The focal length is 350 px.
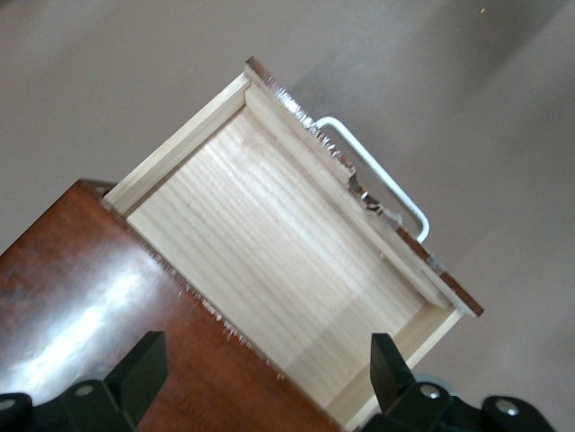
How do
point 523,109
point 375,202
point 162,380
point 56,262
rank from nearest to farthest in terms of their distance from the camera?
point 162,380
point 56,262
point 375,202
point 523,109

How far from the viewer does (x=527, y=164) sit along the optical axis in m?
0.514

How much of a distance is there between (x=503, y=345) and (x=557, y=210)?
8.62 inches

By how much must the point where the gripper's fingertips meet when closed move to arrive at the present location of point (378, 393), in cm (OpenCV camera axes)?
(4.5, 0.6, -2.8)

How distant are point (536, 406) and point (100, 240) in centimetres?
64.6

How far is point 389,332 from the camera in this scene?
1.297 ft

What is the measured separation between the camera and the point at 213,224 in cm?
38.1

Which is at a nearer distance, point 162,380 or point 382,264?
point 162,380

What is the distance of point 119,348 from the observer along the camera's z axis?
0.919 ft

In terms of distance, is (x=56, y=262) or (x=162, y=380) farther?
(x=56, y=262)

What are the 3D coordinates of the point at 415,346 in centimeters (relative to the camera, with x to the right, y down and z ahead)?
(12.8, 13.0, 35.5)

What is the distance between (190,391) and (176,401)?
0.014 m

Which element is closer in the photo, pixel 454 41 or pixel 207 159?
pixel 207 159

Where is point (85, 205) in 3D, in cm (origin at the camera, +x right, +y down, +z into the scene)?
(-16.2, -1.1, 27.5)

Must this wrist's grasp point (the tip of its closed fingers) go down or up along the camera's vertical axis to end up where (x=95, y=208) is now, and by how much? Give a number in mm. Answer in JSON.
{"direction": "up", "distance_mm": 71}

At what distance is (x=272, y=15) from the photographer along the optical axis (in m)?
0.486

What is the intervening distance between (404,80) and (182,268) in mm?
398

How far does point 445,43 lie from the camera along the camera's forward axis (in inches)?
19.70

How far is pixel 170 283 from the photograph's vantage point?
281 mm

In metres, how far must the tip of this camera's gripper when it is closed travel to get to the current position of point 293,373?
0.253

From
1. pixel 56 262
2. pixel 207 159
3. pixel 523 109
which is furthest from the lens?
pixel 523 109

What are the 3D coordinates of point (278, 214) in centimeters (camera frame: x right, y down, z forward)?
(-1.4, -0.6, 38.5)

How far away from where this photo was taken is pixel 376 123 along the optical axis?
499 mm

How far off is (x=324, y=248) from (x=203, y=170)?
158mm

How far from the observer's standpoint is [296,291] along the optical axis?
1.276 ft

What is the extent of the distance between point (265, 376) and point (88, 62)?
471 millimetres

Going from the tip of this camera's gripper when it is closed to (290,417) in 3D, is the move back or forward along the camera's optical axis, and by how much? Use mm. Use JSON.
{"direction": "forward", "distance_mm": 128}
